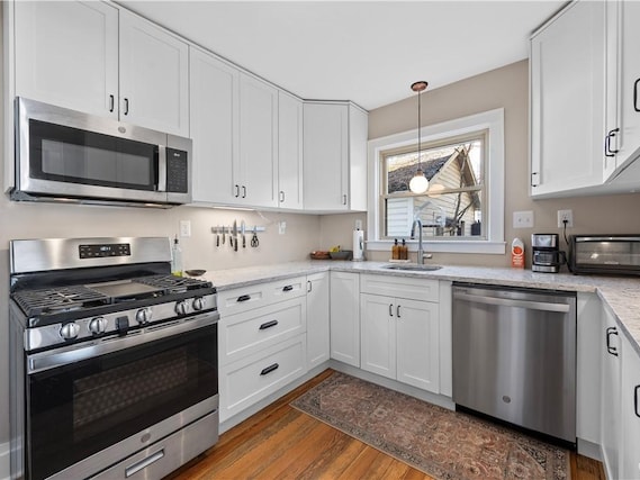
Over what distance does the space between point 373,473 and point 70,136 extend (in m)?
2.26

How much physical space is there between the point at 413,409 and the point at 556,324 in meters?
1.06

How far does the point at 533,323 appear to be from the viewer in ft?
5.60

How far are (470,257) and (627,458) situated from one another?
168 centimetres

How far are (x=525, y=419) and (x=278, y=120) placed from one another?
2.74 m

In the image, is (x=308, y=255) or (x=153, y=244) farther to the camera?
(x=308, y=255)

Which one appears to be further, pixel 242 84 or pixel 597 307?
pixel 242 84

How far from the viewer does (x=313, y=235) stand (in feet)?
11.3

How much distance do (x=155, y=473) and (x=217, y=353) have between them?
0.58 metres

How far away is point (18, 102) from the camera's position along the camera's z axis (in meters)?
1.37

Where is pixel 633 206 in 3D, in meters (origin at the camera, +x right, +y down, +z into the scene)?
(1.97, -0.21, 1.89)

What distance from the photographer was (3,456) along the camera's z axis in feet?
5.03

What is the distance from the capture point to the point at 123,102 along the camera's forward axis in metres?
1.72

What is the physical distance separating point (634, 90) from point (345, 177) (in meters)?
2.11

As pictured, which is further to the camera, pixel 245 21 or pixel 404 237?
pixel 404 237

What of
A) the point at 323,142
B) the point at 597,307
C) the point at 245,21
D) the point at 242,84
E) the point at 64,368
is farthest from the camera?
the point at 323,142

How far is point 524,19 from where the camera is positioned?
184cm

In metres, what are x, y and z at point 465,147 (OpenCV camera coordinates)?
(1.30, -0.83, 2.72)

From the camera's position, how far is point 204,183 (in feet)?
6.87

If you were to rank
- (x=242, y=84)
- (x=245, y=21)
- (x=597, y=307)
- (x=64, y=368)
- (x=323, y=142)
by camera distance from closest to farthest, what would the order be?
1. (x=64, y=368)
2. (x=597, y=307)
3. (x=245, y=21)
4. (x=242, y=84)
5. (x=323, y=142)

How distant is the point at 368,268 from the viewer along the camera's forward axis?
8.22ft

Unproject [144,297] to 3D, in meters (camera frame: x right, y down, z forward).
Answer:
(-0.81, 0.27, 1.43)

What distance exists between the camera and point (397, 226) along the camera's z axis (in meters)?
3.11
